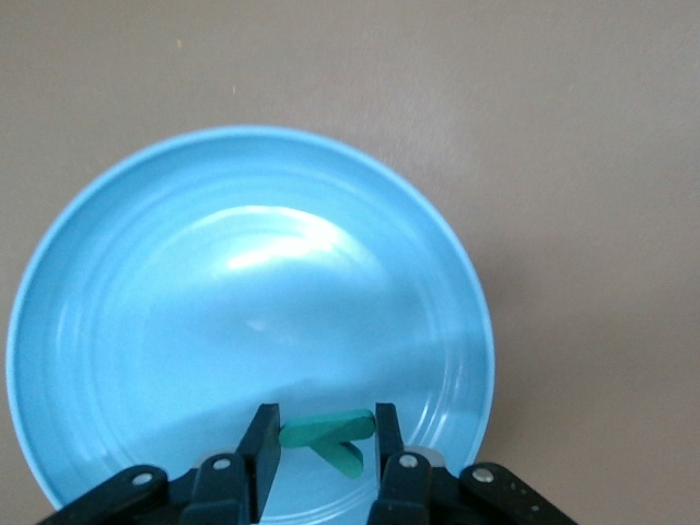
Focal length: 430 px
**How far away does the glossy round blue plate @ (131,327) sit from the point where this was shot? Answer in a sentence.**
Along the camera's viewing axis, the glossy round blue plate @ (131,327) is 184 millimeters out.

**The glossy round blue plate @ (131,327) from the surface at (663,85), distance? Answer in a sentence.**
distance from the glossy round blue plate @ (131,327) to the surface at (663,85) is roughly 267 millimeters

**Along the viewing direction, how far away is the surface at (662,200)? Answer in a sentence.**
The surface at (662,200) has a depth from the camera of 200 millimeters.

